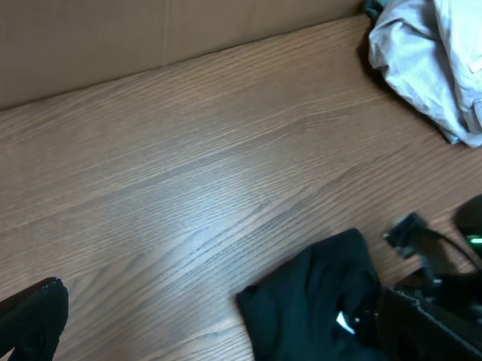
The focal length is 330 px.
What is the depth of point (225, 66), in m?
0.528
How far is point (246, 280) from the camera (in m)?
0.440
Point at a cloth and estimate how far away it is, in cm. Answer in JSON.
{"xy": [325, 282], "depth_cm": 43.4}
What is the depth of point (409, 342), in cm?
8.1
